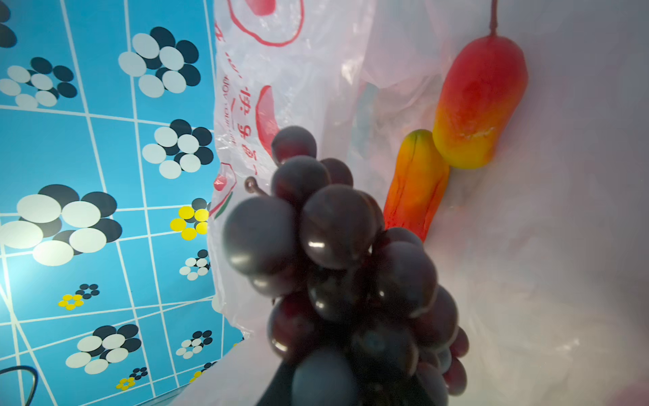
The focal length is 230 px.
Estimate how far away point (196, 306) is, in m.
0.552
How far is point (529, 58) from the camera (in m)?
0.153
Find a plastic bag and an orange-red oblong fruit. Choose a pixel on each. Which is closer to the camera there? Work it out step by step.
Plastic bag: at (535, 243), depth: about 15.9 cm
Orange-red oblong fruit: at (485, 83), depth: about 13.7 cm
Compare the depths: 13.7 < 15.9
Closer: orange-red oblong fruit
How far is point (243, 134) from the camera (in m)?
0.167
